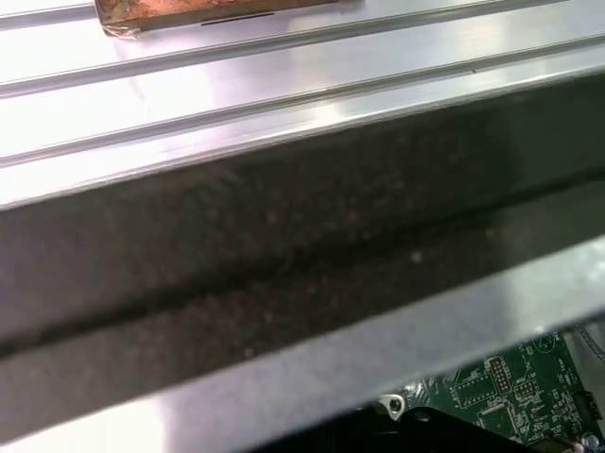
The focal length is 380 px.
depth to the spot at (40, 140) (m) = 0.189
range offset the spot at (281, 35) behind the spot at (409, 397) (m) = 0.051
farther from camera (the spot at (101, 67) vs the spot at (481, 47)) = spot at (481, 47)
